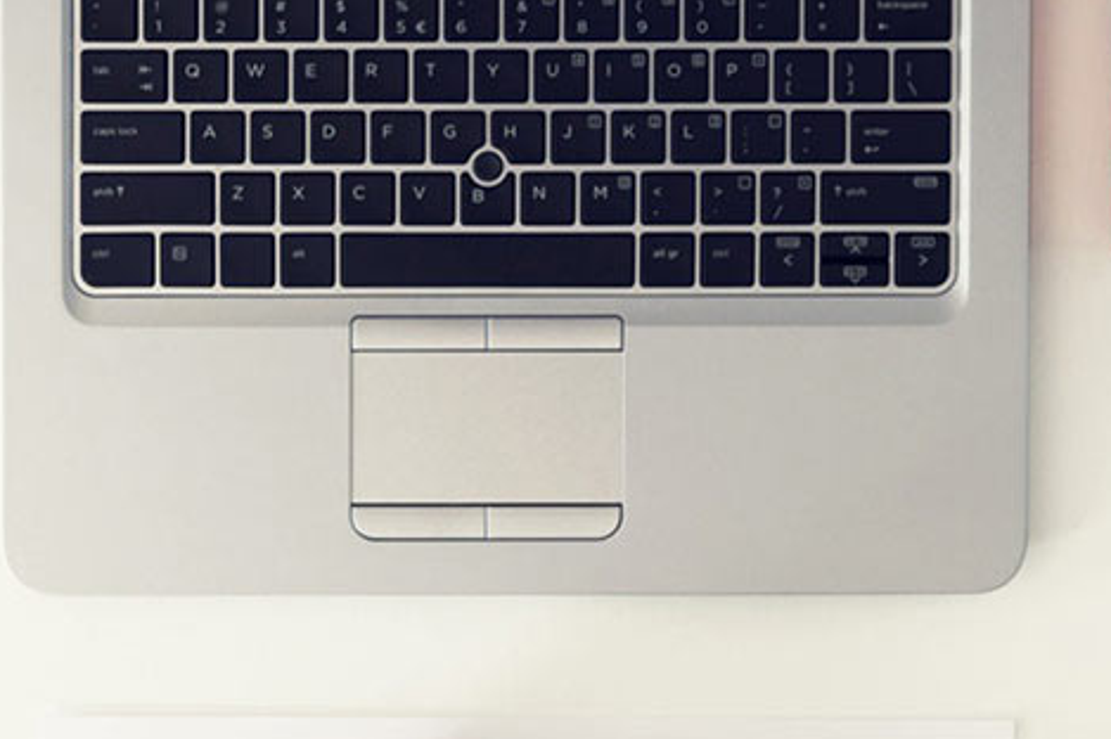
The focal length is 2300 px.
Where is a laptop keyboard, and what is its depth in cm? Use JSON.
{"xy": [512, 121], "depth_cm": 67.9}
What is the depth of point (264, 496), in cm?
68.4
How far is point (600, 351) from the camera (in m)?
0.681
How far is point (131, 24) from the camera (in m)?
0.681
